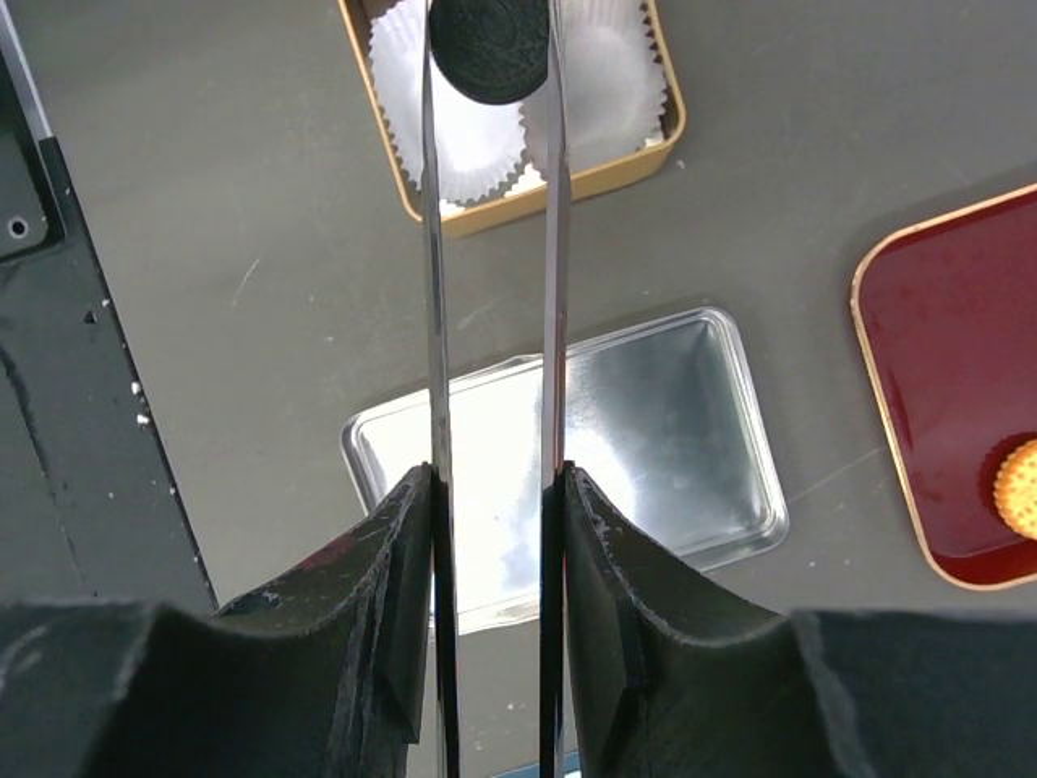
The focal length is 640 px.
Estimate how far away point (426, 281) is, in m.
0.302
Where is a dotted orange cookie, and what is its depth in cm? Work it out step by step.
Position in the image: (1016, 477)
Endpoints: (1015, 451), (1015, 530)
Span in the image = 530 - 451 = 79 px
Real span ~ 3.7 cm
Depth = focal length * real span / span in the image = 640 * 3.7 / 79 = 30.0 cm
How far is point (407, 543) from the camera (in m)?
0.100
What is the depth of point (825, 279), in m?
0.292
